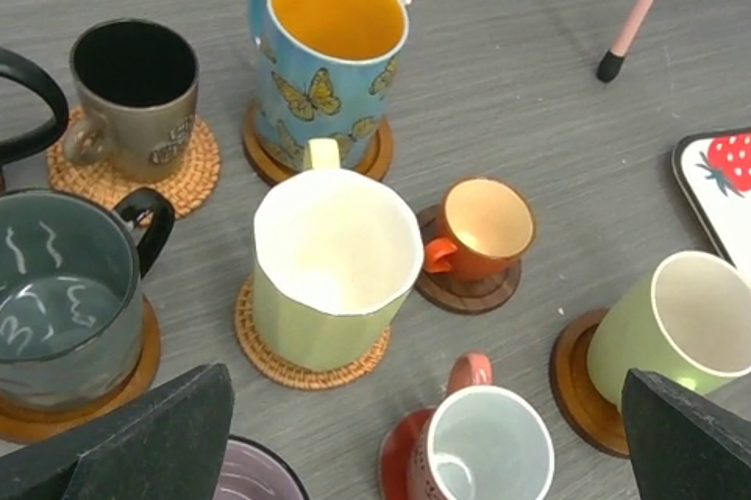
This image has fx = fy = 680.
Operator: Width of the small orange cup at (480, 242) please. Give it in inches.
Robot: 2.4 in
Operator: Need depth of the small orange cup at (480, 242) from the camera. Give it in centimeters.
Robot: 42.8 cm
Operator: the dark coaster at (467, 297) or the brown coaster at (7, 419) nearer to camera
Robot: The brown coaster
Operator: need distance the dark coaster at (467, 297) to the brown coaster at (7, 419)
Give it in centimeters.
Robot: 28.2 cm
